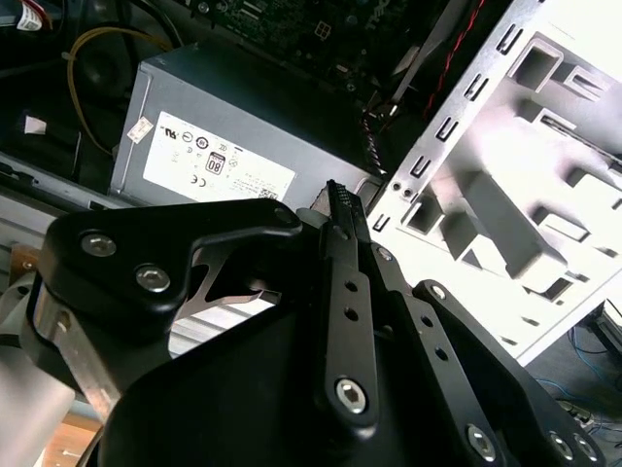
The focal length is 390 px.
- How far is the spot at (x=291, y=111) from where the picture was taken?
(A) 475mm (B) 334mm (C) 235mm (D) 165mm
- C
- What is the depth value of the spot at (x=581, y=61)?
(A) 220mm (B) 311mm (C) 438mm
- B
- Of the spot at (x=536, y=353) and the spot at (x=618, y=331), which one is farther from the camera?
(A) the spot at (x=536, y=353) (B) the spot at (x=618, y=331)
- B
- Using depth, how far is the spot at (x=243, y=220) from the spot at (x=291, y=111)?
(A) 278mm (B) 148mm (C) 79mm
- B
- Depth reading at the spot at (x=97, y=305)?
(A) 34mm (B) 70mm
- B
